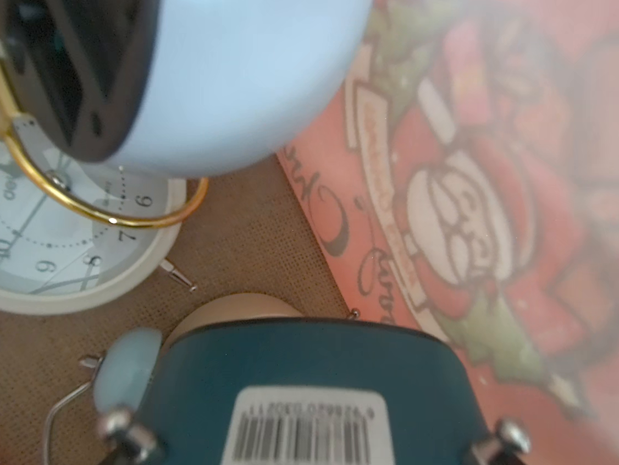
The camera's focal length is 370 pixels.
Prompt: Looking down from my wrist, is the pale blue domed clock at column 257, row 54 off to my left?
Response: yes

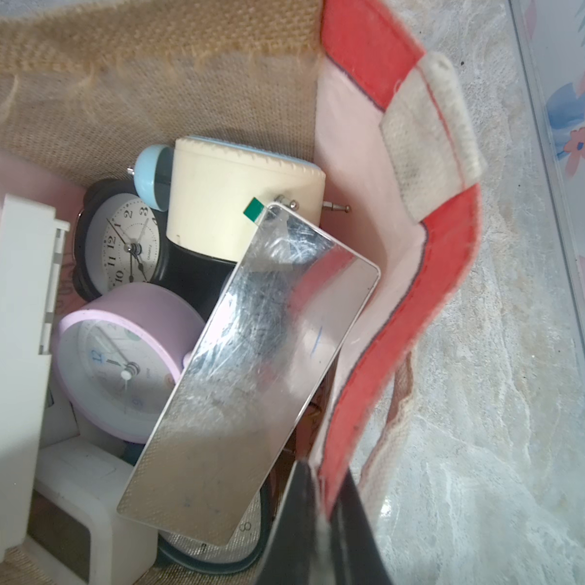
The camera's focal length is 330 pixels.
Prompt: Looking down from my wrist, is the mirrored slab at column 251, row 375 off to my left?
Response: yes

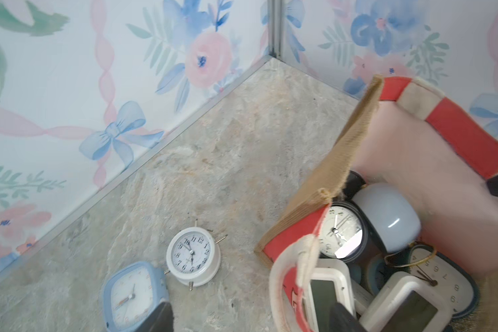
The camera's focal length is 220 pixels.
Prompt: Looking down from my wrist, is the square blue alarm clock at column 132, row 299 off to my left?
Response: yes

